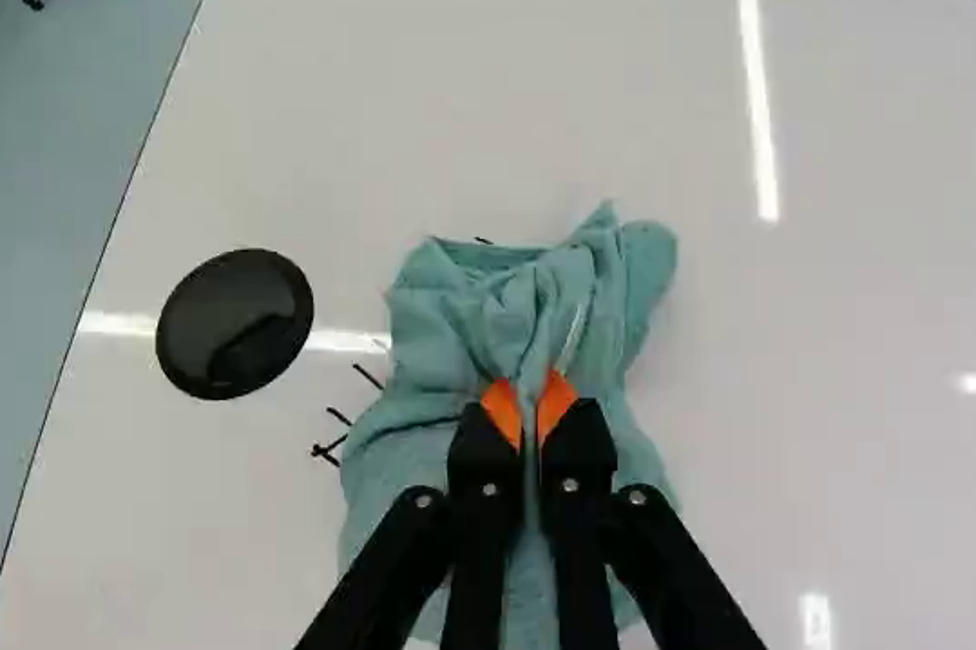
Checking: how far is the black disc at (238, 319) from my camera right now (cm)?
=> I'd say 24 cm.
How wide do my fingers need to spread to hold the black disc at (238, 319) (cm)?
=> The black disc at (238, 319): about 9 cm.
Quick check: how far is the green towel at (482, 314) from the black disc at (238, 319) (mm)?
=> 163 mm or so.
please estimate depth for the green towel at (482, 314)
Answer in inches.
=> Approximately 7 in.
